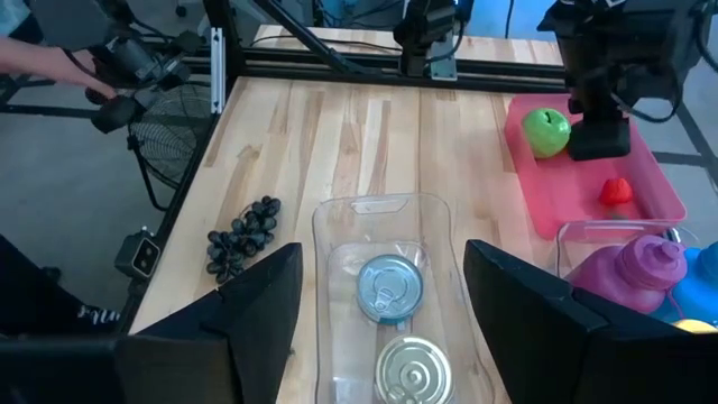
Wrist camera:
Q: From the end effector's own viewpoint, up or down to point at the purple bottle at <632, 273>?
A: down
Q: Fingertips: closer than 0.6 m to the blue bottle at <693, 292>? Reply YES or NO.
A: YES
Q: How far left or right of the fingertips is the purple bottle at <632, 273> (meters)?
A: right by 0.245 m
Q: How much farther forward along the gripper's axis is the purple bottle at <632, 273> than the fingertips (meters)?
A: approximately 0.196 m
